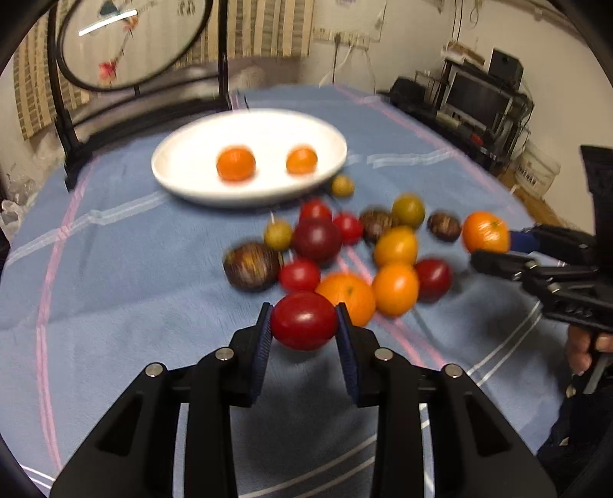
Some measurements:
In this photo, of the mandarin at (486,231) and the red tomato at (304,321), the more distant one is the mandarin.
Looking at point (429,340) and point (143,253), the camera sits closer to point (429,340).
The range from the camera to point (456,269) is 20.9 cm.
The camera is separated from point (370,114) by 48.5 cm.
